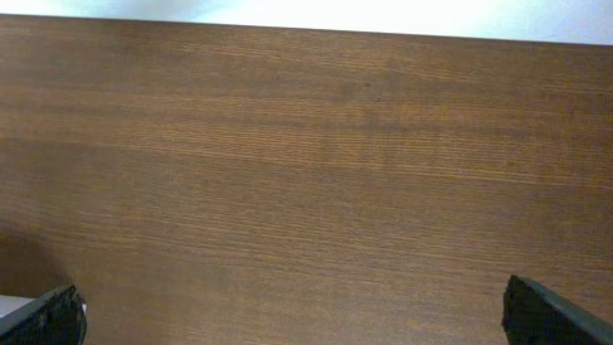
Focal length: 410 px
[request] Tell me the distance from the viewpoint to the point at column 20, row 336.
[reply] around 7.1 cm
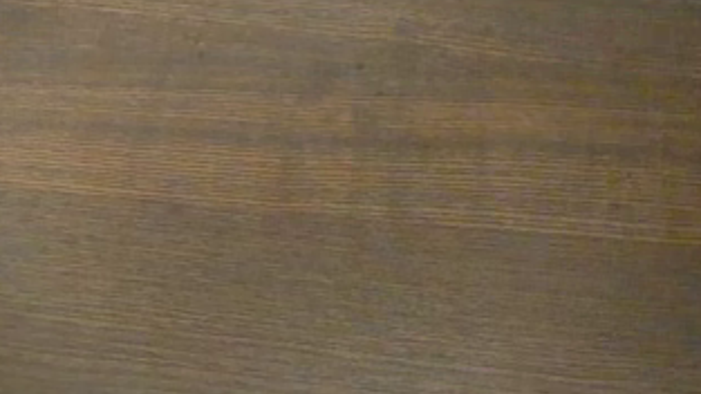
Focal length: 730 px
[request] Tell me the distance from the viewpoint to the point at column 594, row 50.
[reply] around 44.8 cm
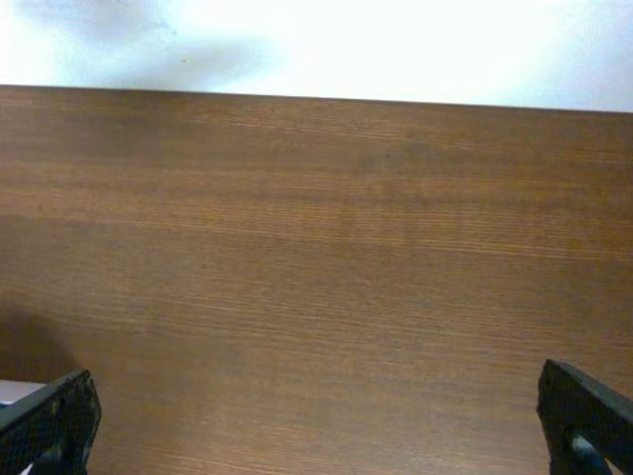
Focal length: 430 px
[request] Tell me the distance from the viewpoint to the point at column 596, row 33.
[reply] around 32.4 cm
